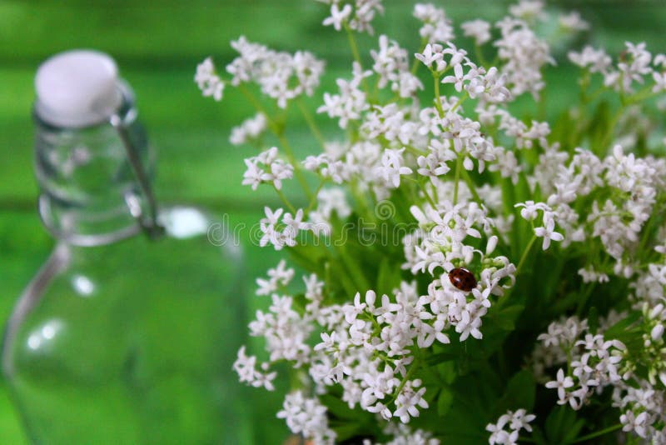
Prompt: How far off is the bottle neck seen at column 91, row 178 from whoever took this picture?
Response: Judging by eye, the bottle neck seen at column 91, row 178 is 38.9 centimeters from the camera.

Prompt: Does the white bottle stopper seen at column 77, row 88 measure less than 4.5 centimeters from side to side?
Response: yes

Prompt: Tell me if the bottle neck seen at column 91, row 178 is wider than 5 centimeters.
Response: no

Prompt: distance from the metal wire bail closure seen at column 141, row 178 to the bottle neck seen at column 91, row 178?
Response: distance from the metal wire bail closure seen at column 141, row 178 to the bottle neck seen at column 91, row 178 is roughly 1.5 centimeters

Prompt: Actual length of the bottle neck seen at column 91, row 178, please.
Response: In the real world, the longest dimension of the bottle neck seen at column 91, row 178 is about 5.1 centimeters.

